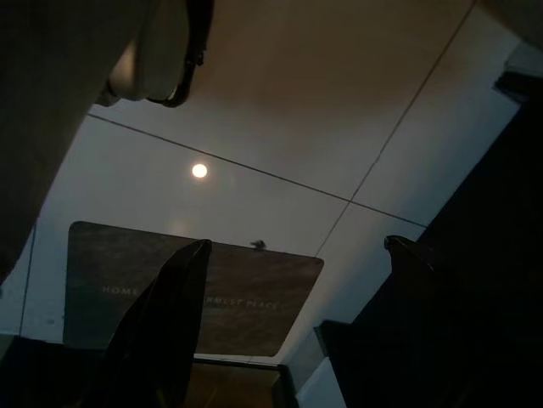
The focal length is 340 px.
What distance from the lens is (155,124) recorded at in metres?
0.588

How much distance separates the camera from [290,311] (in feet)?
3.018

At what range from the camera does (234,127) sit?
618 mm

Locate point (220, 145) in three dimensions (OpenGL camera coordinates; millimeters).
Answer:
(-97, 96, -633)

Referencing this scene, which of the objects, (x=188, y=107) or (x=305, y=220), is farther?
(x=305, y=220)

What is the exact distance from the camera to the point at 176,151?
623 mm

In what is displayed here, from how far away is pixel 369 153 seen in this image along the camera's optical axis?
711mm

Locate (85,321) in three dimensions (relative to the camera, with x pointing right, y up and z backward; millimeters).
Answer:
(-447, -295, -806)

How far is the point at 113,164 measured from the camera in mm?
614

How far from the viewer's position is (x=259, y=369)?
1039 mm

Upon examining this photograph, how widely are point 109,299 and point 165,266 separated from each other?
808mm

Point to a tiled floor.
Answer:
[280, 128]

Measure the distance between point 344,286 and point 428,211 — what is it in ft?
0.951

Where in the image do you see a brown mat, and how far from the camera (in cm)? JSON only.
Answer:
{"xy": [255, 298], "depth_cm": 86.9}

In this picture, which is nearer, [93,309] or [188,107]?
[188,107]

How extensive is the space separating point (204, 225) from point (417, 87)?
19.78 inches

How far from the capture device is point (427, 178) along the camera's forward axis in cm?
78.3

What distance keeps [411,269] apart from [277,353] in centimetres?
101.5

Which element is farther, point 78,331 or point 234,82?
point 78,331
